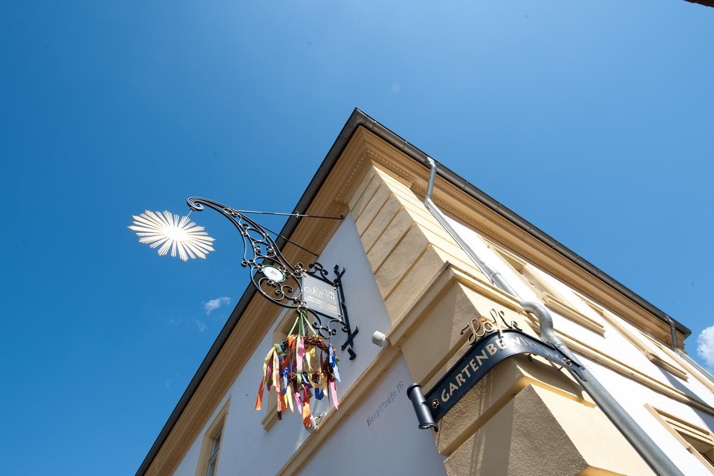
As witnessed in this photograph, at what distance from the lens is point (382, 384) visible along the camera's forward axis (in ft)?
12.4

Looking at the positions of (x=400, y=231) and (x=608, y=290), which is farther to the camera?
(x=608, y=290)

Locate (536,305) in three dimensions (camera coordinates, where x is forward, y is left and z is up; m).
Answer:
(3.54, -1.49, -0.56)

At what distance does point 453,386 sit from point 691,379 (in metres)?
7.84

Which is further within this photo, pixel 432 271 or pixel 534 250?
pixel 534 250

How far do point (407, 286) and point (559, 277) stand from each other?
5852 millimetres

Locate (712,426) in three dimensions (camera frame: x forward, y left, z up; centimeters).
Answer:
(566, -472, -250)

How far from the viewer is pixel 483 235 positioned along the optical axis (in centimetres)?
724

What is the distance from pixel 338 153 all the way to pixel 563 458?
16.1 ft

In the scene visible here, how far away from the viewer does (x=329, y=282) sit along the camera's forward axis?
5.30m

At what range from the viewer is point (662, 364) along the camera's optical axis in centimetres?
733

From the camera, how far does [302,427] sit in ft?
15.9

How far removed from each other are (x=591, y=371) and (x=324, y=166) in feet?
14.0

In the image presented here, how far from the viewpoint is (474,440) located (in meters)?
2.64

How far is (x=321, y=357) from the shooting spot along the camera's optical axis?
4.44m

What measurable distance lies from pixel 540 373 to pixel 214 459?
7.39 metres

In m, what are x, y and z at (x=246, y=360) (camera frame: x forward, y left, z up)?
(8.19, 2.11, -2.35)

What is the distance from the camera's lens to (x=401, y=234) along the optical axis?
4410mm

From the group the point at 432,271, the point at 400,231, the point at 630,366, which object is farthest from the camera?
the point at 630,366

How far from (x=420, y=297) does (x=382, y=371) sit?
80 centimetres

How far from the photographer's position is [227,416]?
7.88 m

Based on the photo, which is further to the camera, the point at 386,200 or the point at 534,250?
the point at 534,250

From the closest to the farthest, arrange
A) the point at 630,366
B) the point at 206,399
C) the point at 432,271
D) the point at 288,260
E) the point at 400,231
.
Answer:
the point at 432,271, the point at 400,231, the point at 630,366, the point at 288,260, the point at 206,399
